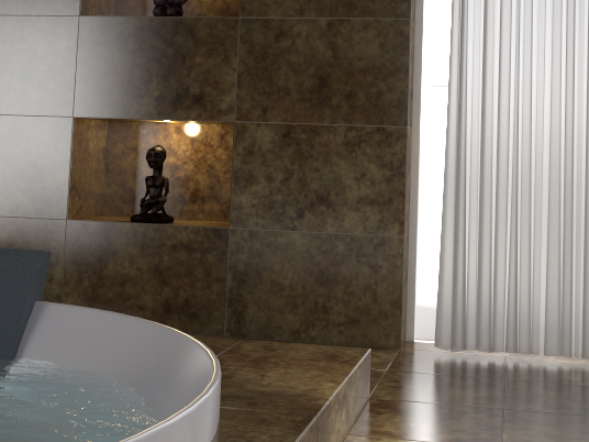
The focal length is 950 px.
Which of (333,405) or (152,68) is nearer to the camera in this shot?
(333,405)

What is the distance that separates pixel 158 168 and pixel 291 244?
0.57m

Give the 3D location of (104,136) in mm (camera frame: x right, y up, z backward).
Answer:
(-714, 321, -3619)

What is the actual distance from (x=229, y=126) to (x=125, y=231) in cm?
54

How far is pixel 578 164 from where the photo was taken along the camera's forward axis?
2.94 m

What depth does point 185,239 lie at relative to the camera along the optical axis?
10.8 ft

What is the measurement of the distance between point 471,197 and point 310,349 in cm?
86

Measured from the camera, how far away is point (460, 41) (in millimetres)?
2981

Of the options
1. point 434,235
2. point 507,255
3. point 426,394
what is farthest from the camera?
point 434,235

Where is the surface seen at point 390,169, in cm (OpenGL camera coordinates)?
(32, 17, -311)

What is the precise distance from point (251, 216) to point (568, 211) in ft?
3.40

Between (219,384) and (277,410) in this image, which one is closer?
(219,384)

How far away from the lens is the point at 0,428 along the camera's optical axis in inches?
72.9

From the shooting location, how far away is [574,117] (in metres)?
2.95

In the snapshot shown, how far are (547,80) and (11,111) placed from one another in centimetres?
186

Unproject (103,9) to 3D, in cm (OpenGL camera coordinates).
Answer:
(-71, 79, -351)

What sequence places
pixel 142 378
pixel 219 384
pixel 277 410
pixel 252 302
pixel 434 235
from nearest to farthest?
pixel 219 384 → pixel 277 410 → pixel 142 378 → pixel 252 302 → pixel 434 235

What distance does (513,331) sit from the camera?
299cm

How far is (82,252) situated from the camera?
3.37m

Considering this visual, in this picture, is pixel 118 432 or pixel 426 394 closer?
pixel 118 432

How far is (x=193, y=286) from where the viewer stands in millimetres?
3285

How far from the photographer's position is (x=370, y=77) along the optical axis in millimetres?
3110

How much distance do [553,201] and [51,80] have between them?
5.81 feet
